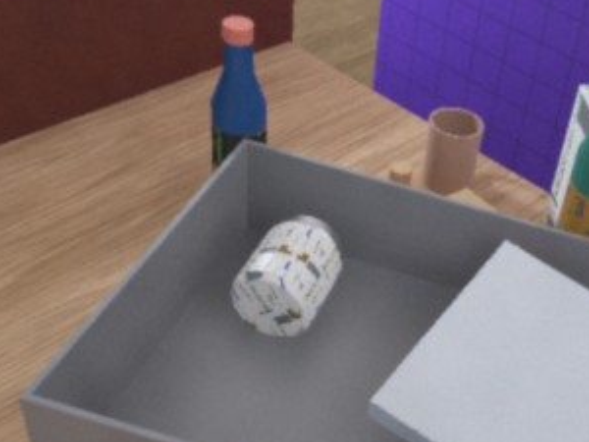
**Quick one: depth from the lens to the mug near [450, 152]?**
about 45.1 in

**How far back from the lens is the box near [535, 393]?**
about 31.9 in

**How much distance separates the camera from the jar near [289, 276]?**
about 36.4 in

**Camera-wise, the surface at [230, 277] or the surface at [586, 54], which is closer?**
the surface at [230, 277]

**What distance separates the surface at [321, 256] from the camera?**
about 37.9 in

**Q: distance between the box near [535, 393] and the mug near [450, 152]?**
about 16.4 in

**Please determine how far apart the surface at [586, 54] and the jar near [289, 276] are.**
about 26.2 in

